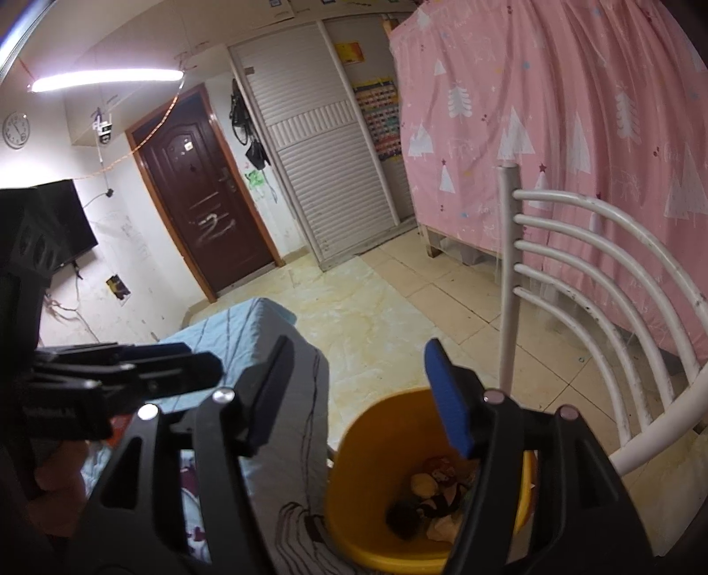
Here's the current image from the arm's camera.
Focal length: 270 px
Q1. Find the distance between the spot at column 488, row 128 and the camera.
[1] 0.96 metres [2] 1.45 metres [3] 0.63 metres
A1. 1

Q2. Work out how far the spot at column 337, row 257 is from the camera's viewpoint.
[1] 11.64 metres [2] 2.22 metres [3] 3.85 metres [4] 6.70 metres
A2. 2

Q3. Which of the spot at column 162, row 299 and the spot at column 526, row 385 is at the front, depth-wise?
[1] the spot at column 162, row 299 [2] the spot at column 526, row 385
A3. 2

Q4. Along the viewing direction, how far away is the spot at column 160, row 118?
[1] 1.74 metres [2] 2.90 metres [3] 4.84 metres
A4. 1

Q5. I want to know how far the spot at column 490, row 344 is from the camera.
[1] 1.06 metres [2] 0.33 metres [3] 0.59 metres [4] 0.18 metres
A5. 1

Q6. Estimate the distance that separates the spot at column 160, row 118 and the spot at column 190, row 303.
[1] 1.95 metres [2] 4.27 metres
A6. 1

Q7. Find the distance between the spot at column 190, row 303 and the camera.
[1] 2.48 metres [2] 5.30 metres
A7. 1

Q8. How far would I have to move to get from the spot at column 526, row 385 to the spot at column 162, row 299 in a straight line?
[1] 4.37 metres [2] 2.76 metres
A8. 2

